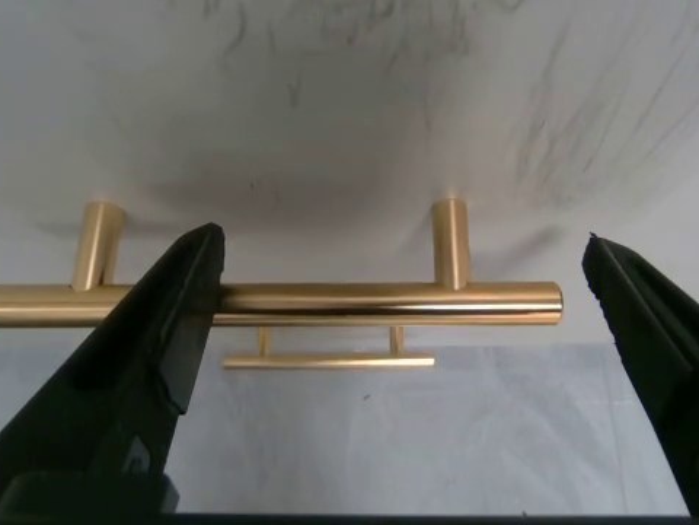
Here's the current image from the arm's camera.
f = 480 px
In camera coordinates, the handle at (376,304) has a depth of 136 mm.
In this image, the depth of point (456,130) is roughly 124 mm.
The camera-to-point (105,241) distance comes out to 150 mm.
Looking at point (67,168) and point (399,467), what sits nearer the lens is point (67,168).
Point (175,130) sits 121 mm from the camera.
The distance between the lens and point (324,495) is 494 mm.
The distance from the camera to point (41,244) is 176 mm.
